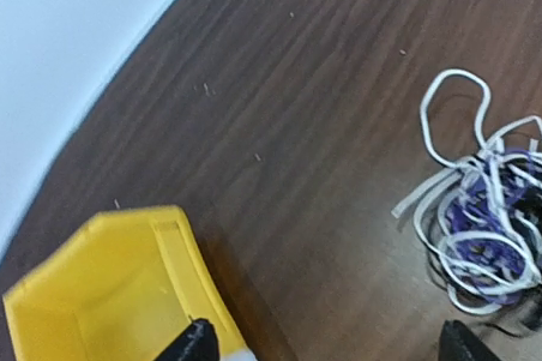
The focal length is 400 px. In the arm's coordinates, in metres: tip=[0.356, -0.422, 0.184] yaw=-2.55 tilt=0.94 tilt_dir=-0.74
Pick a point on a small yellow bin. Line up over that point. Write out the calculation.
Small yellow bin: pixel (103, 306)
Spot straight below the gripper: (409, 330)
Error right in the image ≈ -0.262 m
Error up in the image ≈ 0.005 m
Image right, in the arm's axes = (cos(yaw), sin(yaw)) = (cos(-2.55), sin(-2.55)) = (-0.830, -0.558)
Image up, in the arm's axes = (-sin(yaw), cos(yaw)) = (0.558, -0.830)
Move = error right * image right + error up * image up = -0.262 * (-0.830, -0.558) + 0.005 * (0.558, -0.830) = (0.220, 0.142) m
Target = tip + move = (0.356, -0.422) + (0.220, 0.142) = (0.576, -0.280) m
Distance to move = sqrt(0.220^2 + 0.142^2) = 0.262 m
Lined up before the move (within 0.02 m)? 0.262 >= 0.02, so no
